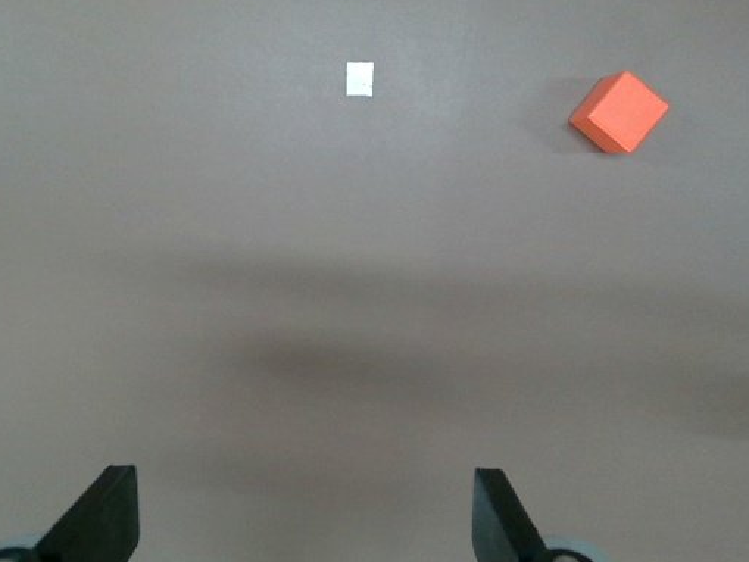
[request] How far up or down in the gripper frame must the TCP shift to be aligned with the orange-red cube at (621, 108)?
[reply] Up by 16.5 centimeters.
[request] Sideways move to line up with the orange-red cube at (621, 108), please.
[reply] Right by 24.1 centimeters.
